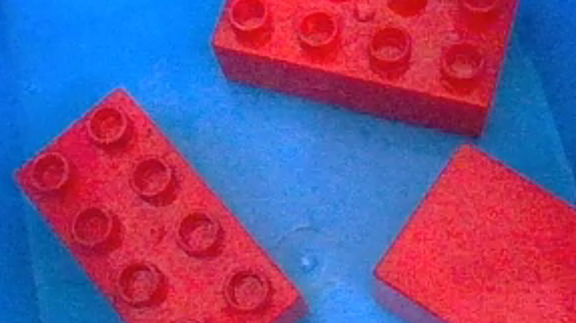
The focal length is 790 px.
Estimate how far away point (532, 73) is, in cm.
18.5
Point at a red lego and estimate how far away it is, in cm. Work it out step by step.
Position in the image: (201, 295)
Edges: (102, 292), (216, 197)
Span in the image = √((216 - 102)² + (292 - 197)²) = 148 px
Actual span ≈ 3.1 cm
Depth = focal length · actual span / span in the image = 790 · 3.1 / 148 = 16.5 cm
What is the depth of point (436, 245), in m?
0.15
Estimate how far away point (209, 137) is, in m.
0.19
